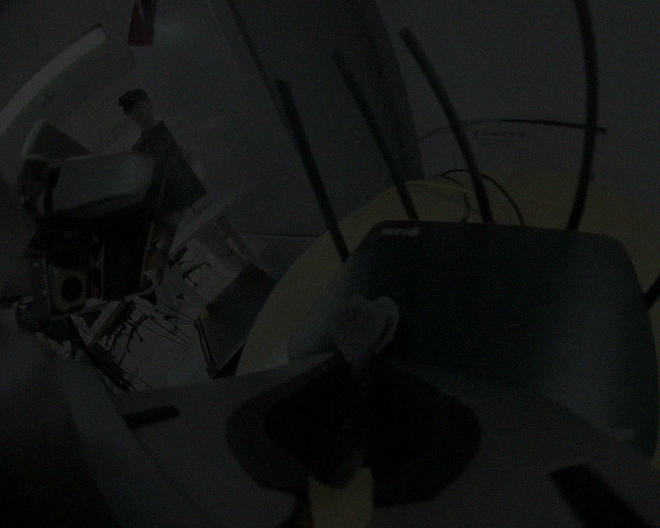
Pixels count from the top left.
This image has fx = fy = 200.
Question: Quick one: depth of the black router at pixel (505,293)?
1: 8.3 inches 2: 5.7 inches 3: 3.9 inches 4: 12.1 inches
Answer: 3

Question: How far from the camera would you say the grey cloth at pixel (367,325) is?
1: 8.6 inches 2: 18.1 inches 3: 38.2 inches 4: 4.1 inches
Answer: 4

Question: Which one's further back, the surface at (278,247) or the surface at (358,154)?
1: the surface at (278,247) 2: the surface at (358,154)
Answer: 1

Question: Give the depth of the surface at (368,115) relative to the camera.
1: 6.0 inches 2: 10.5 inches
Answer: 1

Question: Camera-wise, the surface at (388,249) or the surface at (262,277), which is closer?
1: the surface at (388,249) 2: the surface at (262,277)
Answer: 1

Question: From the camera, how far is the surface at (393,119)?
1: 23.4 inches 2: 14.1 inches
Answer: 1

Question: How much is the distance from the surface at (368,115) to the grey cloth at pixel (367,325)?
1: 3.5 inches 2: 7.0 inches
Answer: 2

